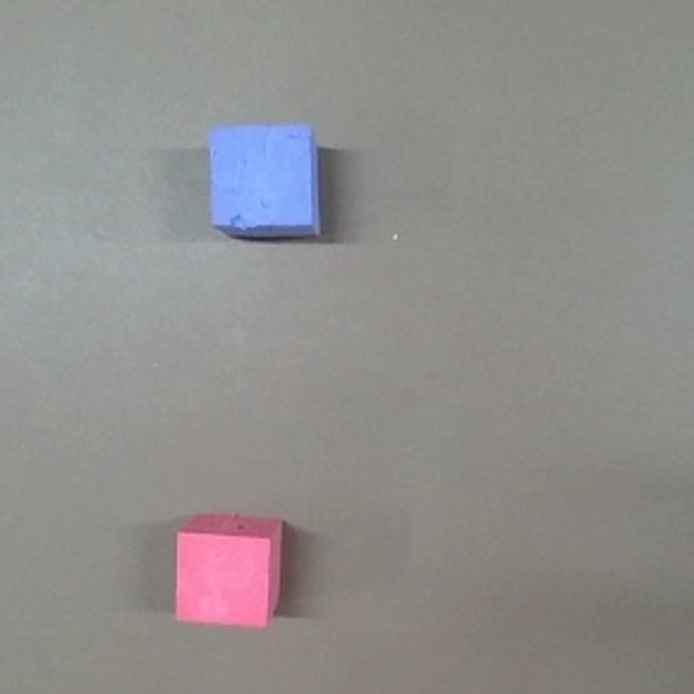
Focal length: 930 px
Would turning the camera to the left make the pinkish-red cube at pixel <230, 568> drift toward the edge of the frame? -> no
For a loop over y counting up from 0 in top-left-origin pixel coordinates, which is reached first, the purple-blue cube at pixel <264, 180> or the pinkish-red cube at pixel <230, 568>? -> the purple-blue cube
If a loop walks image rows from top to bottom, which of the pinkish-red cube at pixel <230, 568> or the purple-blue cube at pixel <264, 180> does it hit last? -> the pinkish-red cube
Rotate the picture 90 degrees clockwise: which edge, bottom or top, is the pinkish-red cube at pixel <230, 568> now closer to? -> top
